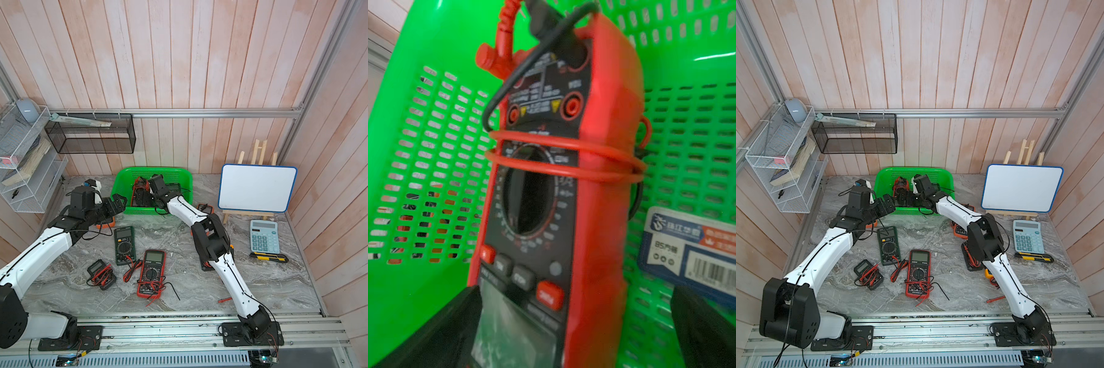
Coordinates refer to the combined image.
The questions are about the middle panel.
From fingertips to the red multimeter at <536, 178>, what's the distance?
5.5 cm
